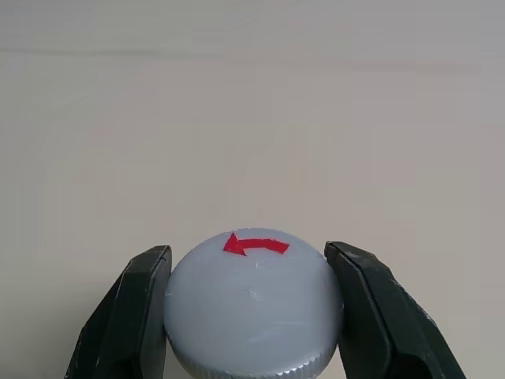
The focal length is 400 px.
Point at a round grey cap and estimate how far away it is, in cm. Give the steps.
Location: (254, 315)
Edge pixels: (164, 313), (342, 313)
Size in the image = 342 − 164 = 178 px
Physical size ≈ 4.8 cm
Depth = focal length × physical size ÷ size in the image = 400 × 4.8 ÷ 178 = 10.8 cm
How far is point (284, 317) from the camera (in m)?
0.10
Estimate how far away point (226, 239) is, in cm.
12.4
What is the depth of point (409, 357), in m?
0.08
